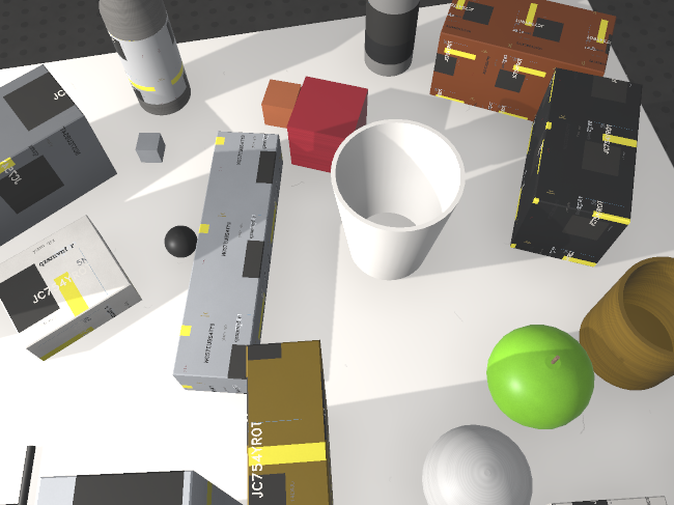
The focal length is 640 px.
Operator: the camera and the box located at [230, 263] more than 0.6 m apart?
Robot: No
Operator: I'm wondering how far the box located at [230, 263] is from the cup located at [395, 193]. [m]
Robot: approx 0.138 m
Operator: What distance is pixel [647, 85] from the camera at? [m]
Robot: The depth is 1.497 m.
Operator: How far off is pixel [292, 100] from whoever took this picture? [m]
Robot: 0.541 m.
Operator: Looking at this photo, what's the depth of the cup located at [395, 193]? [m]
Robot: 0.498 m.
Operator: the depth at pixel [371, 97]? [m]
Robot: Close to 0.577 m.
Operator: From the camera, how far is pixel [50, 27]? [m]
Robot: Its depth is about 1.599 m.
